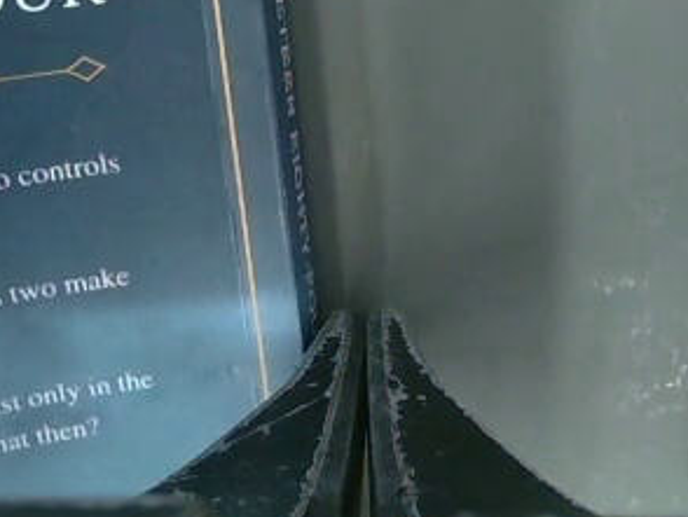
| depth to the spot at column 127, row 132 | 12.6 centimeters. |
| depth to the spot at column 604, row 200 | 13.3 centimeters. |
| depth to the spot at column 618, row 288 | 13.7 centimeters. |
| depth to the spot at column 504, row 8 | 12.7 centimeters. |
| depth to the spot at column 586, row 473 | 14.8 centimeters. |
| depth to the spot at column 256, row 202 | 13.0 centimeters. |
